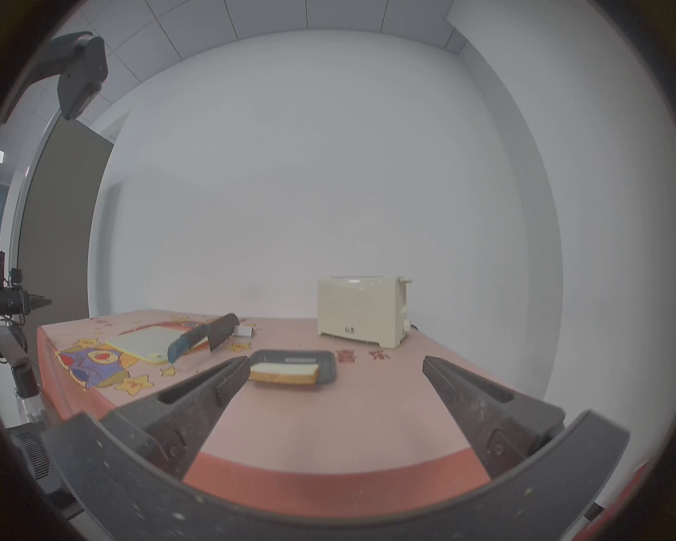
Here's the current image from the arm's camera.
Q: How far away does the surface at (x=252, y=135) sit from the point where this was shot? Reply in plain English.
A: Estimated at 701mm.
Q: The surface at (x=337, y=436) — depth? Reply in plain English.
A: The depth is 146mm.
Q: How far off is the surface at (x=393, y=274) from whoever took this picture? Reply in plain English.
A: I'd say 680mm.
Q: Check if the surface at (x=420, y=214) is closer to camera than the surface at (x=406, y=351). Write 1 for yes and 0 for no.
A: 0
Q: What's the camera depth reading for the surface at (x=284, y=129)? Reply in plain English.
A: The camera is 707mm from the surface at (x=284, y=129).
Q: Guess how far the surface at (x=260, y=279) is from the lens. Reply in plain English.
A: It's about 671mm away.
